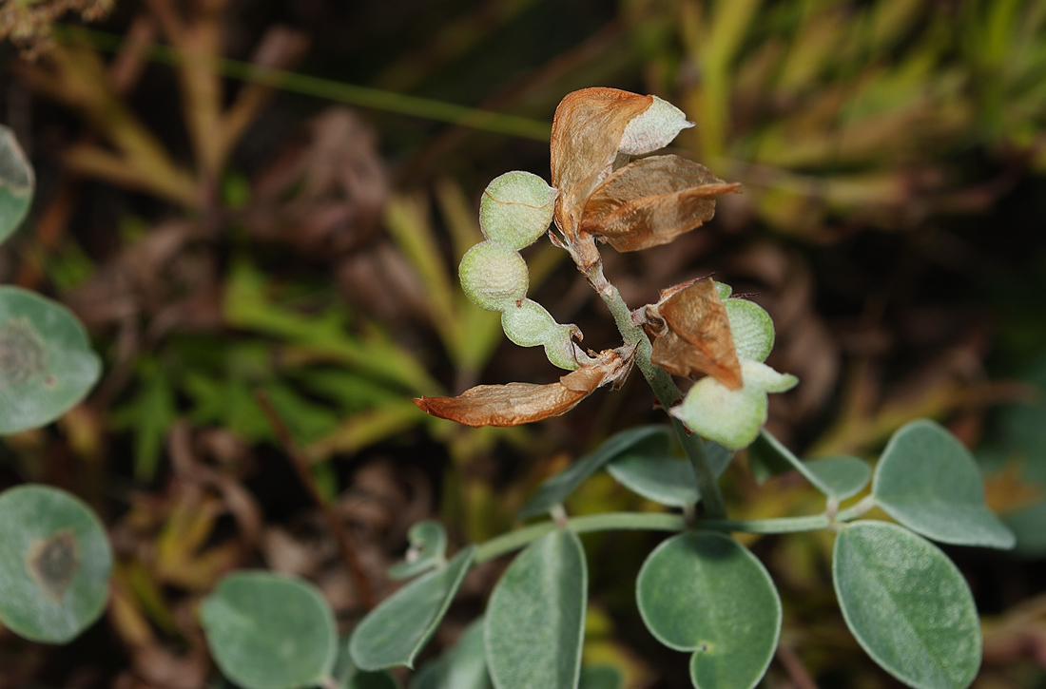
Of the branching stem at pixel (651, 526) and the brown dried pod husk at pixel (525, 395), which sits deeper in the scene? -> the branching stem
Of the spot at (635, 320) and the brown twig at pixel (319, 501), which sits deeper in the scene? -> the brown twig at pixel (319, 501)
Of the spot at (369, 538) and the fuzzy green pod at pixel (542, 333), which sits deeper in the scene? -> the spot at (369, 538)
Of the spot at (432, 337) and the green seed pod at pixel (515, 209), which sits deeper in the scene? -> the spot at (432, 337)
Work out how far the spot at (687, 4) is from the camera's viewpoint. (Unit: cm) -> 25.8 cm
